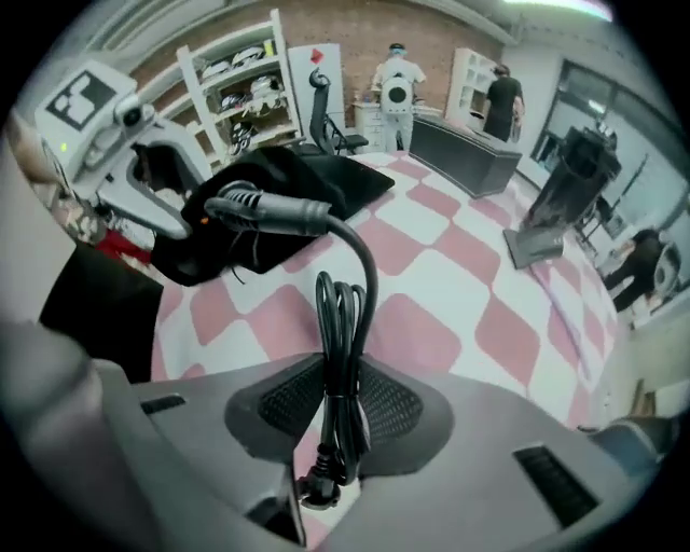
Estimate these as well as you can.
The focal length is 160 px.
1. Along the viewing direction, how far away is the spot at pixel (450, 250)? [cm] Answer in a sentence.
From the lens, the spot at pixel (450, 250) is about 18.1 cm away.
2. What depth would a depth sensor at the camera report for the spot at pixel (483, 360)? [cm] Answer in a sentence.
In this image, the depth of the spot at pixel (483, 360) is roughly 11.8 cm.
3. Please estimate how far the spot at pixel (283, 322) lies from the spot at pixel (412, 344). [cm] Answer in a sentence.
Measured point to point, the spot at pixel (283, 322) and the spot at pixel (412, 344) are 12.4 cm apart.
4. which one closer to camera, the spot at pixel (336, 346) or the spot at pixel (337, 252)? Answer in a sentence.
Between the spot at pixel (336, 346) and the spot at pixel (337, 252), the one more in the foreground is the spot at pixel (336, 346).
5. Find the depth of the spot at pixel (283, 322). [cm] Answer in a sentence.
The spot at pixel (283, 322) appears at a camera distance of 15.2 cm.
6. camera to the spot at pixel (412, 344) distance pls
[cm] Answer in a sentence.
In this image, the depth of the spot at pixel (412, 344) is roughly 13.4 cm.
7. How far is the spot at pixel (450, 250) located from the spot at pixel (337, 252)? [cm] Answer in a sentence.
The distance of the spot at pixel (450, 250) from the spot at pixel (337, 252) is about 14.0 cm.
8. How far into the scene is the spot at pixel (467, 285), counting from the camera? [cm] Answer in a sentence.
From the viewpoint of this photo, the spot at pixel (467, 285) is 15.7 cm away.
